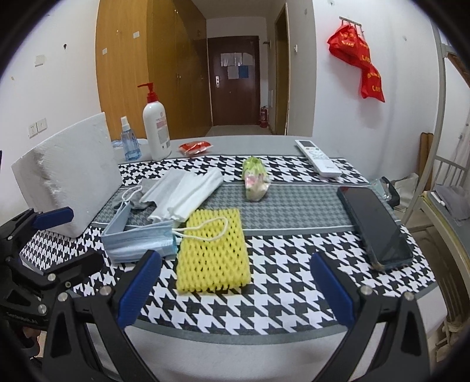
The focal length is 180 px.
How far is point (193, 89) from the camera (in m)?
2.22
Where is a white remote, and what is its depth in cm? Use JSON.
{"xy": [317, 158], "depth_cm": 34.5}
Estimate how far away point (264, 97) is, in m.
3.30
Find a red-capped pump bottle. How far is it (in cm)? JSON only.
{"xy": [155, 126], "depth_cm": 36.6}
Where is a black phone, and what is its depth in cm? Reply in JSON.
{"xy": [374, 226], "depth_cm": 19.0}
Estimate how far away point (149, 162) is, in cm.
41.8
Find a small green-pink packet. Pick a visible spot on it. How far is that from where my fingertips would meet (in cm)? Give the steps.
Where the fingertips would meet: pixel (236, 249), depth ≈ 12.9 cm
Small green-pink packet: pixel (254, 179), depth ≈ 26.4 cm
Ahead = object depth - fingertip depth = 26.4 - 12.9 = 13.5 cm
Right of the fingertips ≈ 2.8 cm
Down from the fingertips ≈ -6.7 cm
Straight-line distance = √(ahead² + right² + down²) = √(13.5² + 2.8² + (-6.7)²) = 15.3 cm
